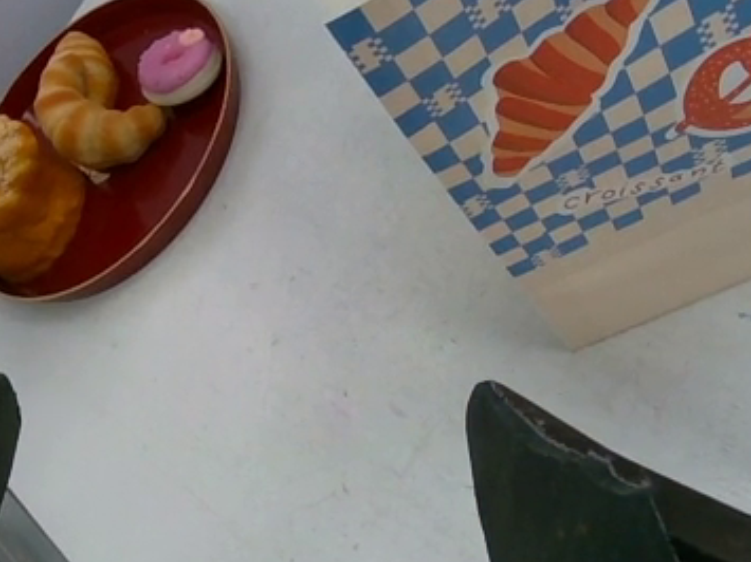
Camera's-eye view: which sideways move, right or left, would risk hitting the croissant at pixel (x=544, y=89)?
Right.

If you ran np.flipud on the photo, which side would the croissant appear on, right or left?
Right.

